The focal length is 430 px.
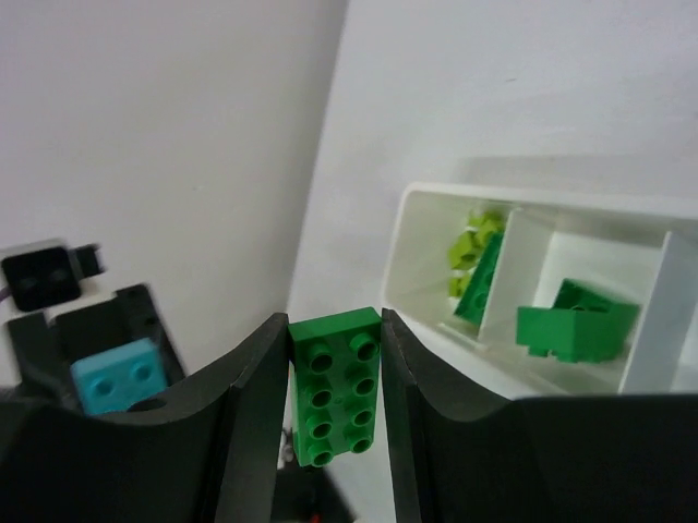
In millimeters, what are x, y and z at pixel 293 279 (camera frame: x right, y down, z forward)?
(-92, 24, 693)

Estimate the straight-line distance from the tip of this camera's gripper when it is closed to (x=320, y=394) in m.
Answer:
0.027

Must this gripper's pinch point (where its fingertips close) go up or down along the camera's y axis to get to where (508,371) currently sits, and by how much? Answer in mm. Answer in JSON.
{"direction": "down", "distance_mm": 35}

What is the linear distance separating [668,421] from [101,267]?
33.9 cm

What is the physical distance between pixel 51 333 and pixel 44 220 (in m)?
0.443

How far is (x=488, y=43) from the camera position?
0.347 metres

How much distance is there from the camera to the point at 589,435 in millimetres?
32

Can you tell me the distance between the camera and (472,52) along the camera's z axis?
364 millimetres

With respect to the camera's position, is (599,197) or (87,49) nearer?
(599,197)

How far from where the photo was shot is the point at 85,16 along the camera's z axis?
0.573 meters

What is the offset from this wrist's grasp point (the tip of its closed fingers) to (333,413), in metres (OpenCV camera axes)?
(-0.001, 0.034, 0.005)

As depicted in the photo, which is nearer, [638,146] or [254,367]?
[254,367]

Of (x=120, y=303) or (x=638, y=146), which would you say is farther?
(x=120, y=303)

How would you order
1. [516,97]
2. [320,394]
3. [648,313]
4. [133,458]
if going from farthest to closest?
[516,97] → [648,313] → [320,394] → [133,458]

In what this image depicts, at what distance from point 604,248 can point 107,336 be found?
29.9cm

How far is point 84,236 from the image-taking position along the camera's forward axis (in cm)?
62.9

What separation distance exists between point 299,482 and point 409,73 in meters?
0.474

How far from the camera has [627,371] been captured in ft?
0.583

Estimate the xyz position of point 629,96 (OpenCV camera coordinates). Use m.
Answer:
(0.154, -0.093, 0.235)

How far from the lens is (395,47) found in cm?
49.0

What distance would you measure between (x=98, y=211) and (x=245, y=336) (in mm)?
306

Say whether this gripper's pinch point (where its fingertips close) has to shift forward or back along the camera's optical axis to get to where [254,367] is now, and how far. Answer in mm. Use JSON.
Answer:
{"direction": "back", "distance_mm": 54}

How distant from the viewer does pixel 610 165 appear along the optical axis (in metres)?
0.240

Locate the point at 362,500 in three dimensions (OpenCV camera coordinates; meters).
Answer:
(0.012, 0.236, 0.428)

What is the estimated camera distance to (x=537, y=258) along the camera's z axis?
0.860ft

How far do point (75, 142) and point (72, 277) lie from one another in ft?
1.386

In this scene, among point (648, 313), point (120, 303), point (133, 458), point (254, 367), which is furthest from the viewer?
point (120, 303)
